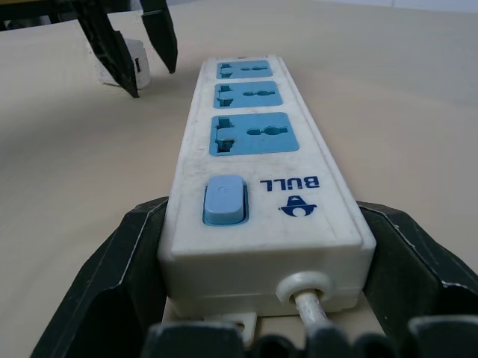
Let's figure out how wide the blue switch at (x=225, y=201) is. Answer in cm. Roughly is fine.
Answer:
1 centimetre
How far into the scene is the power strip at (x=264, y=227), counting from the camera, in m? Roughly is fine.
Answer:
0.08 metres
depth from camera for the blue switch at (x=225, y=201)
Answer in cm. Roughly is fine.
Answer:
8 centimetres
